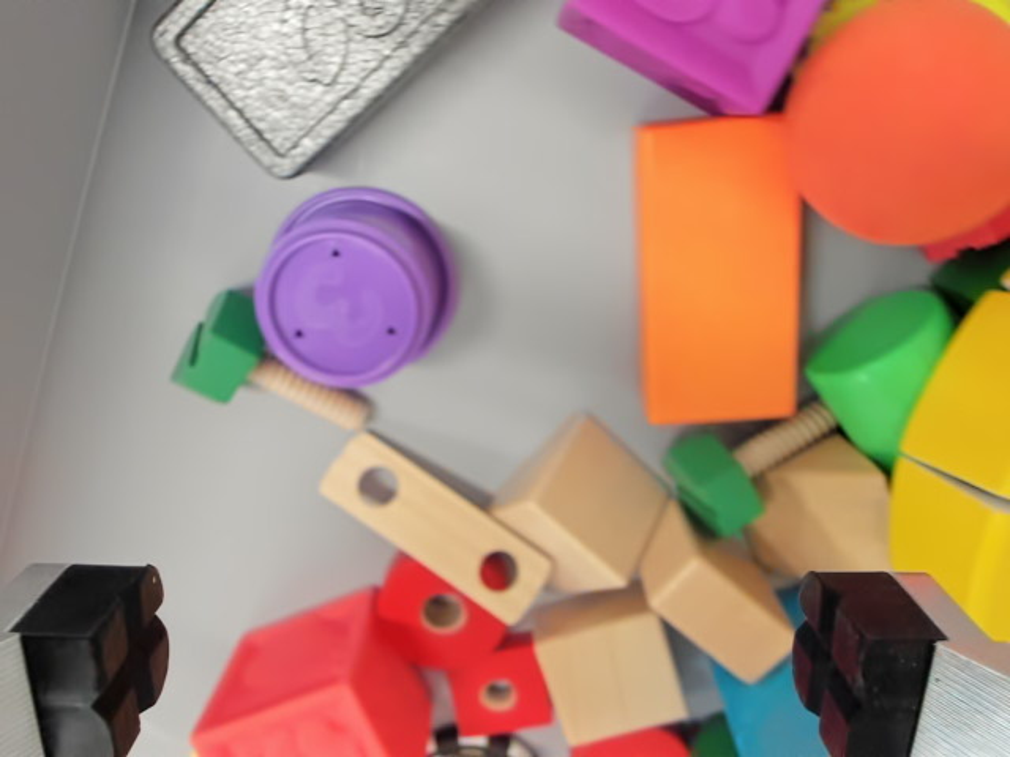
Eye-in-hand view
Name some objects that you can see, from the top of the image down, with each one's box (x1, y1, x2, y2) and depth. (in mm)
orange round disc: [786, 0, 1010, 244]; 182 mm
magenta toy brick: [560, 0, 827, 115]; 191 mm
silver embossed metal tin: [153, 0, 488, 178]; 216 mm
orange rectangular block: [638, 115, 802, 424]; 233 mm
purple plastic cup: [256, 188, 458, 388]; 224 mm
green rounded block: [805, 290, 956, 470]; 230 mm
green rounded block: [172, 290, 265, 404]; 234 mm
yellow block: [903, 292, 1010, 498]; 210 mm
natural wooden block: [492, 415, 668, 593]; 265 mm
green rounded block: [664, 432, 764, 538]; 249 mm
natural wooden block: [320, 434, 551, 625]; 278 mm
natural wooden block: [746, 435, 890, 579]; 258 mm
yellow block: [890, 459, 1010, 642]; 211 mm
natural wooden block: [641, 502, 794, 683]; 248 mm
red block: [377, 555, 508, 670]; 282 mm
natural wooden block: [535, 585, 688, 746]; 280 mm
red block: [193, 590, 431, 757]; 249 mm
blue block: [713, 590, 829, 757]; 244 mm
red block: [448, 634, 552, 736]; 304 mm

